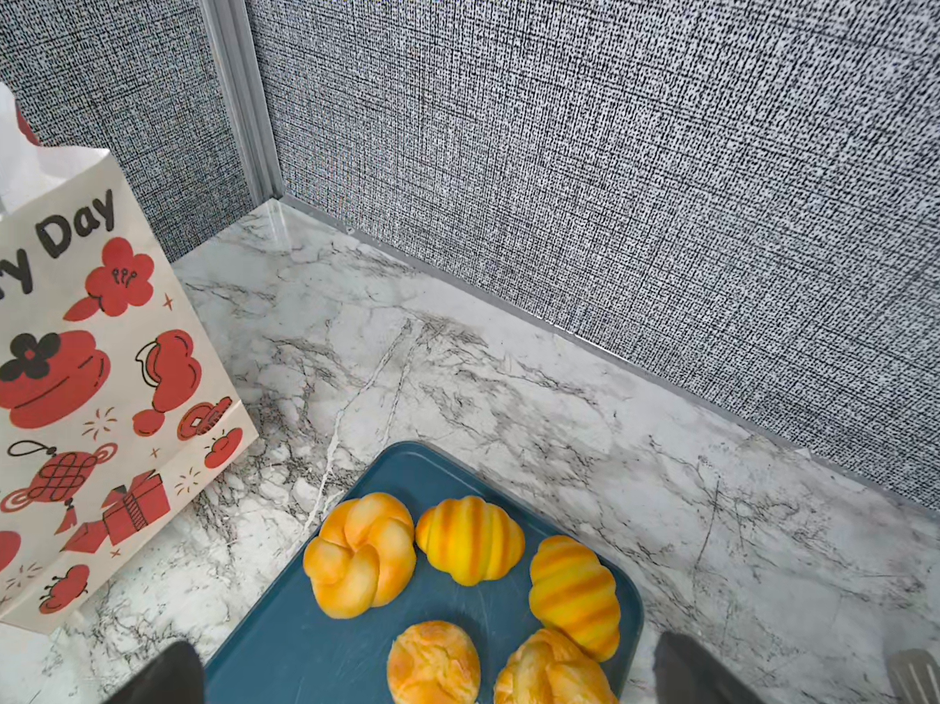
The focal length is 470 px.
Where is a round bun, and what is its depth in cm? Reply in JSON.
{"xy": [432, 672], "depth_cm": 33.1}
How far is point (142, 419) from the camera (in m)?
0.341
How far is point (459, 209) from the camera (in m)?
0.608
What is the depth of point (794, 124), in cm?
37.5
